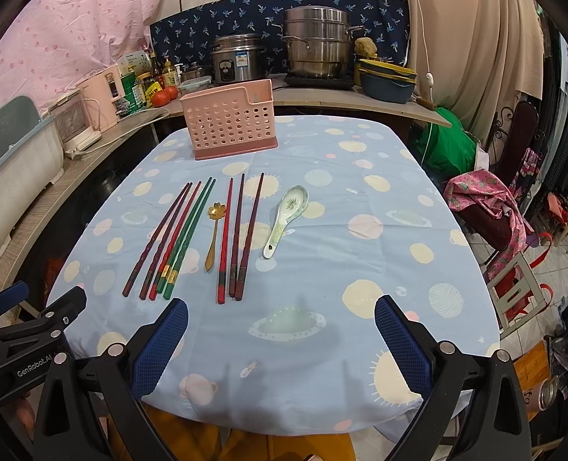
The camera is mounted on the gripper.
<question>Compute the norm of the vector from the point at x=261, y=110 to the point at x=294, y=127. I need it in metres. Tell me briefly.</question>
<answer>My estimate is 0.16m.</answer>
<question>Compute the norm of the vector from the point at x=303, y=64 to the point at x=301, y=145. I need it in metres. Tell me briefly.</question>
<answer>My estimate is 0.55m.</answer>
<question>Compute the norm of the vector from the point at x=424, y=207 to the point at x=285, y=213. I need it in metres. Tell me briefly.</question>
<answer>My estimate is 0.23m.</answer>
